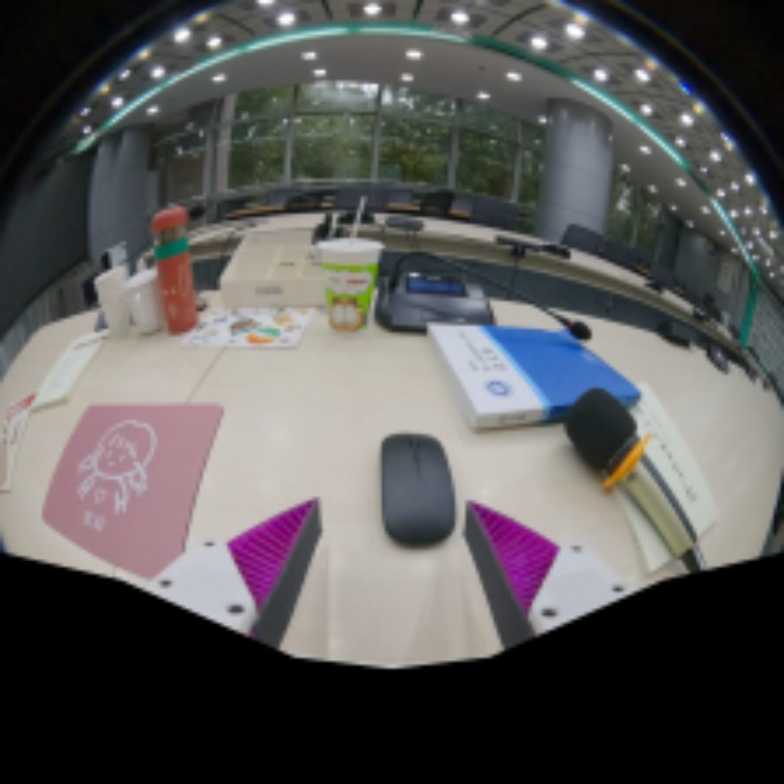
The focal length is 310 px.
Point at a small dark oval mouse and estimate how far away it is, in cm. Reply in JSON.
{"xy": [418, 495], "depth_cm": 21.9}
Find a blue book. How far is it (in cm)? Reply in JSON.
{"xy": [502, 376], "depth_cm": 35.4}
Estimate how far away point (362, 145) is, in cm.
357.5
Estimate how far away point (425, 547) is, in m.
0.209
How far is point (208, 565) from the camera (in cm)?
7.7
